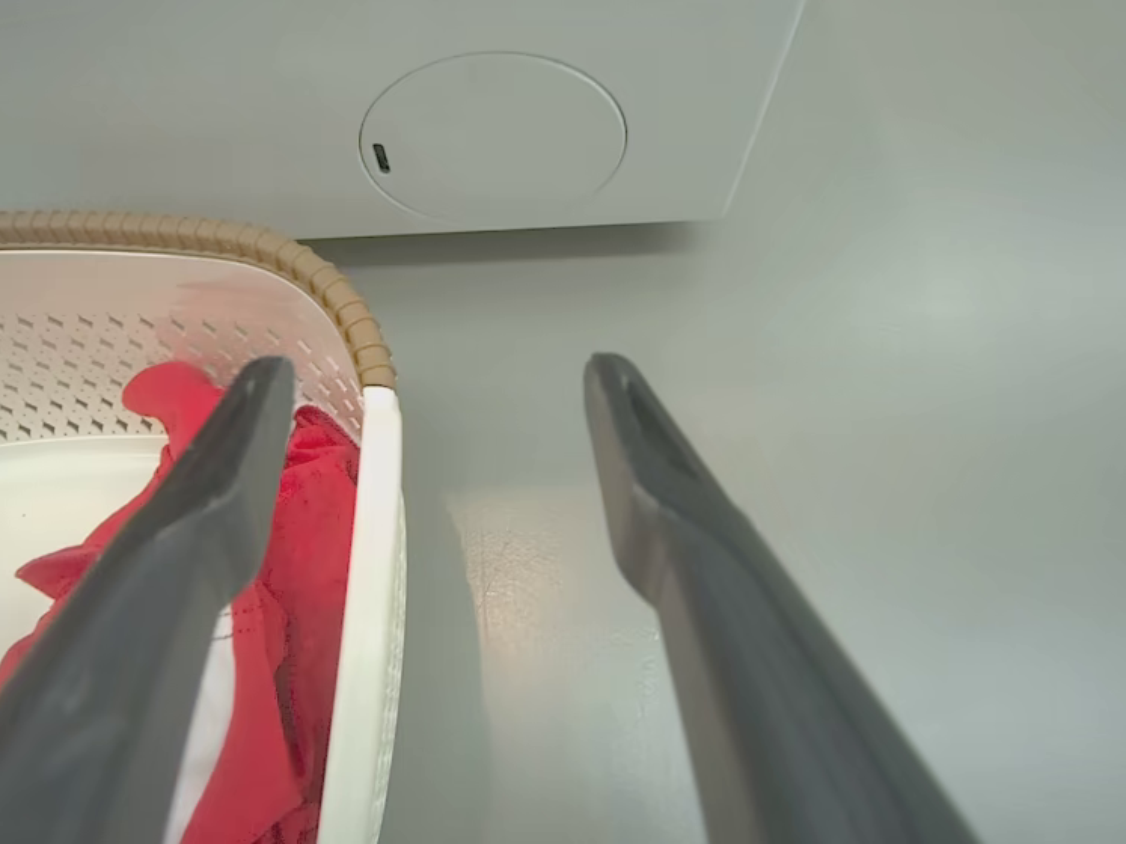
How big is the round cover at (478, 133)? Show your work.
Real span ≈ 11.4 cm
Endpoints: (360, 144), (624, 121)
Apparent span = √((624 - 360)² + (144 - 121)²) = 265 px
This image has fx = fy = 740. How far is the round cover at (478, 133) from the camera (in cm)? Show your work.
Depth = focal length × real span / apparent span = 740 × 11.4 / 265 = 31.8 cm
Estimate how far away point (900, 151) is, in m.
0.41
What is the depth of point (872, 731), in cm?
6.0
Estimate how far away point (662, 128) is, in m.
0.32
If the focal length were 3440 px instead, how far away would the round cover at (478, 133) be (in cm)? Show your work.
Depth = focal length × real span / apparent span = 3440 × 11.4 / 265 = 148.0 cm
